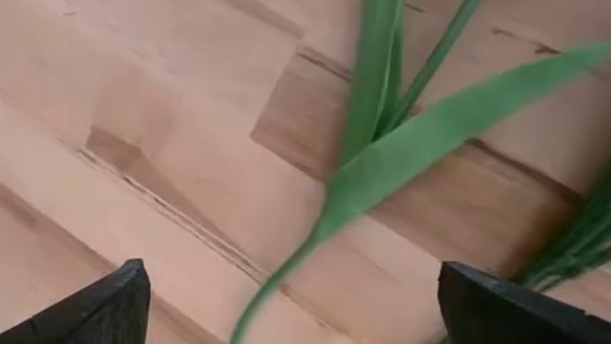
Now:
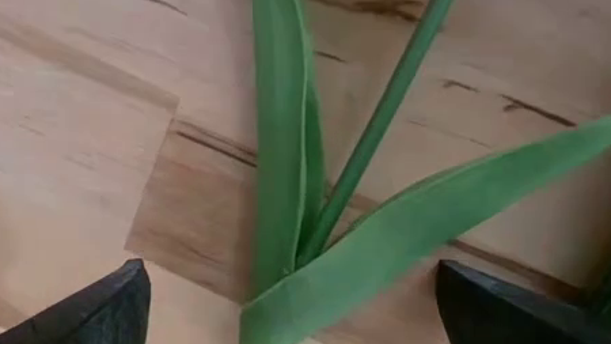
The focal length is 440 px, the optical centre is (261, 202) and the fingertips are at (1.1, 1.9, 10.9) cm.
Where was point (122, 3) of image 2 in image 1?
out of view
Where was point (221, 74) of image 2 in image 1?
[338, 14]
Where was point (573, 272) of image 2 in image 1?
[579, 182]
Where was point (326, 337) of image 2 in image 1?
[386, 219]
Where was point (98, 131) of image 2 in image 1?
[246, 50]
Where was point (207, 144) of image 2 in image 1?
[319, 64]
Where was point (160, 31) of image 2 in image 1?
out of view
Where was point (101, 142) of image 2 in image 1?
[246, 58]
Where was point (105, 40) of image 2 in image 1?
out of view
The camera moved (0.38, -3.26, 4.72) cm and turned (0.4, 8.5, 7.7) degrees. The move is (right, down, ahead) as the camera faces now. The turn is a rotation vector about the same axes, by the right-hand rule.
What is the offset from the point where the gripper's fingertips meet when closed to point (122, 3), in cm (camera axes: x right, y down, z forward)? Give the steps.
In image 1: out of view, so can't triangulate
Estimated depth ≈ 9.3 cm
Right of the camera = (x - centre x) * depth / focal length = (122 - 261) * 9.3 / 440 = -2.9 cm
Down from the camera = (y - centre y) * depth / focal length = (3 - 202) * 9.3 / 440 = -4.2 cm
From the fingertips = (right, down, depth) - fingertips = (-2.9, -4.2, 9.3) - (1.1, 1.9, 10.9) = (-4.0, -6.1, -1.6) cm
If I closed now, would that point be between the fingertips? no
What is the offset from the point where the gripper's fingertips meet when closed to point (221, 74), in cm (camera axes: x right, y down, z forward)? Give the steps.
In image 1: (338, 14)
Lens distortion: small
Corrected for the turn = (338, 14) rotated by (-0.4, -8.5, -7.7) degrees = (247, 15)
Shift in y = 15 - 74 = -59 px
Pixels from centre = 15 - 202 = -187 px
Depth = (focal length * move down - pixels from centre * move ahead) / shift = (440 * (-3.26) - (-187) * 4.72) / (-59) = (-1434.4 - (-882.64)) / (-59) = -551.76 / (-59) = 9.4 cm
Right of the camera = (x - centre x) * depth / focal length = (221 - 261) * 9.4 / 440 = -0.9 cm
Down from the camera = (y - centre y) * depth / focal length = (74 - 202) * 9.4 / 440 = -2.7 cm
From the fingertips = (right, down, depth) - fingertips = (-0.9, -2.7, 9.4) - (1.1, 1.9, 10.9) = (-2.0, -4.6, -1.5) cm
If I closed now, would that point be between the fingertips? no
